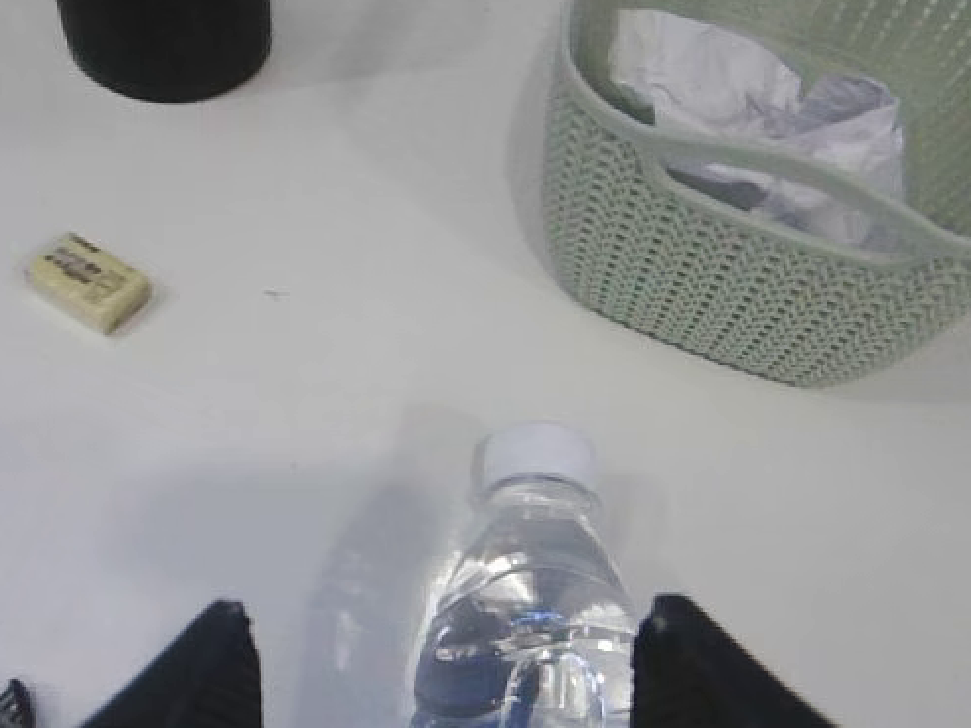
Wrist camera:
- Tell me the sideways offset of the bottle at pixel (x=531, y=699) relative to the end effector. Use cm.
- Right by 2.1 centimetres
- I need the approach-axis distance from the fingertips to the bottle at pixel (x=531, y=699). Use cm.
- 6.9 centimetres
- How far up or down in the gripper frame must the TCP shift to be aligned with the bottle at pixel (x=531, y=699) in cm?
- Down by 7.0 centimetres
